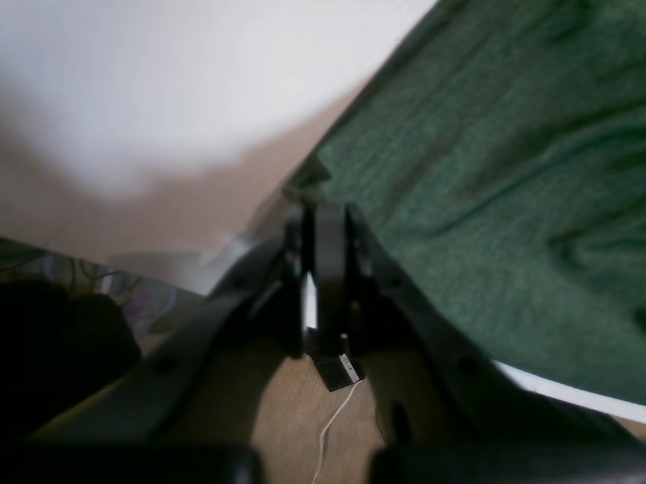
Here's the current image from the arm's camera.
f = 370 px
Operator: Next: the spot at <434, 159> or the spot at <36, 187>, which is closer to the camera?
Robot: the spot at <434, 159>
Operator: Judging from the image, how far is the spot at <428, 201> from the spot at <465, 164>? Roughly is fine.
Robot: 22mm
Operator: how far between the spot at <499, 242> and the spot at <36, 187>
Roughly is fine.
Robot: 231mm
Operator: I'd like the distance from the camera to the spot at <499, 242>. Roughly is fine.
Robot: 160mm
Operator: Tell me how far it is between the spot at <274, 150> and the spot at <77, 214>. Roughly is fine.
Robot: 109mm
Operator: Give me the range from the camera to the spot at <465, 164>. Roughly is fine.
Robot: 154mm
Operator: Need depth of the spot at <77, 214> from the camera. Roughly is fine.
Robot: 189mm
